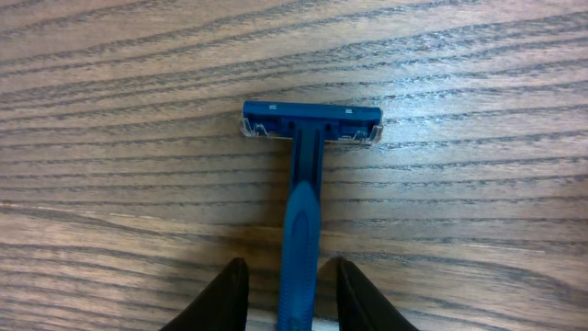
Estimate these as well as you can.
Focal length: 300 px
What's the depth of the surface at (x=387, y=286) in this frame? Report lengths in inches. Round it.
Maybe 4 inches.

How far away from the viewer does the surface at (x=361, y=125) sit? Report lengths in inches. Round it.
3 inches, roughly.

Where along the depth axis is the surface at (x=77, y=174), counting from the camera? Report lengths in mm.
It's roughly 105 millimeters from the lens.

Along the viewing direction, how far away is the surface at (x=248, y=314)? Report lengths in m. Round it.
Looks like 0.10 meters.

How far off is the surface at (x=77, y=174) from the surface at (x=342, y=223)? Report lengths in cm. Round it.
About 9 centimeters, straight-line.

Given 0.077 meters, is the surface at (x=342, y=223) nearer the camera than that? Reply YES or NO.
NO

